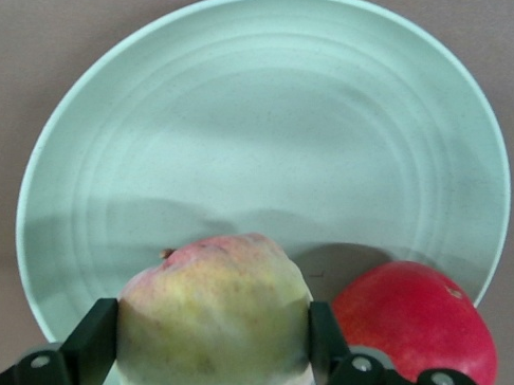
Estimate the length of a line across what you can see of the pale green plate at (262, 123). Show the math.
Real size ~ 20.8 cm
Edge pixels: (24, 176), (502, 136)
Size in the image = sqrt((502 - 24)**2 + (176 - 136)**2) = 480 px
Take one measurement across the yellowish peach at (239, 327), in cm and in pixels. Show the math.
Real size ~ 6.4 cm
Edge pixels: (118, 327), (307, 327)
Size in the image = 307 - 118 = 189 px
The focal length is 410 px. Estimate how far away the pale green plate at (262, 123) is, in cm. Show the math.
Distance = focal length * real size / size in the image = 410 * 20.8 / 480 = 17.8 cm
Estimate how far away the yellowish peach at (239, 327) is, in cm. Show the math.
Distance = focal length * real size / size in the image = 410 * 6.4 / 189 = 13.9 cm
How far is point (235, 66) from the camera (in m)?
0.180
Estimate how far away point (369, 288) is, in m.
0.187
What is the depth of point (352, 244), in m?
0.213
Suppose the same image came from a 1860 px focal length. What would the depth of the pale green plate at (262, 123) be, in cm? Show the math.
Distance = focal length * real size / size in the image = 1860 * 20.8 / 480 = 80.6 cm
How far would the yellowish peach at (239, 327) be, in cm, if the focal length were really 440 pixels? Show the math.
Distance = focal length * real size / size in the image = 440 * 6.4 / 189 = 14.9 cm
